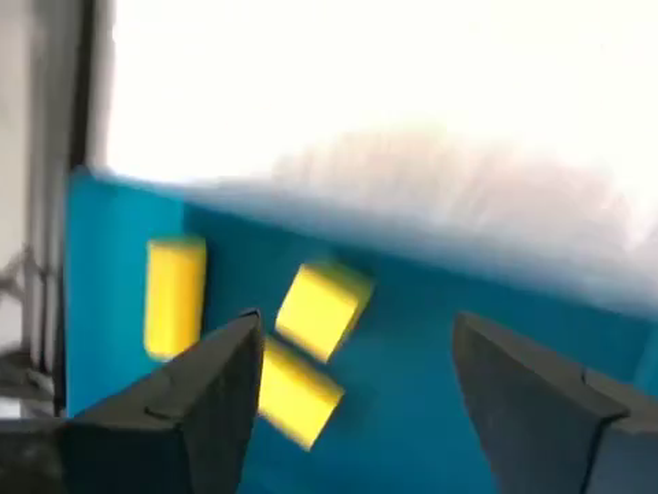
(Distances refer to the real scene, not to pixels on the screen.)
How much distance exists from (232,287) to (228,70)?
0.396 feet

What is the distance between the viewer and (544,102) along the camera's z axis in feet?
0.63

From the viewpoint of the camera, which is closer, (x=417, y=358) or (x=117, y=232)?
(x=417, y=358)

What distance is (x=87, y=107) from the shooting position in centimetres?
26.8

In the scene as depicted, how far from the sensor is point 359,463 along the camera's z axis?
9.91 inches

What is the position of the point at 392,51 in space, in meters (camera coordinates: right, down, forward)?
(0.030, -0.091, 0.209)

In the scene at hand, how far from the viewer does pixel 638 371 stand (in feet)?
0.65

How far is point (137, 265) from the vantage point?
0.28 m

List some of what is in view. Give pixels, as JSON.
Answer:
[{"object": "blue bin", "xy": [495, 312]}]

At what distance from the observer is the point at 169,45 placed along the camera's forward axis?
247 millimetres

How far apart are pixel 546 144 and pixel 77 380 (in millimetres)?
329

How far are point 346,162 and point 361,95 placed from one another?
33mm

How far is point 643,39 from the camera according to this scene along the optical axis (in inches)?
6.97

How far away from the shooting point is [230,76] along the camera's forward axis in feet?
0.78

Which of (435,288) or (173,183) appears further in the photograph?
(173,183)

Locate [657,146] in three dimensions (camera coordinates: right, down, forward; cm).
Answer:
(13.3, -4.1, 18.2)

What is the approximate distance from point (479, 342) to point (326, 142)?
15.7 centimetres
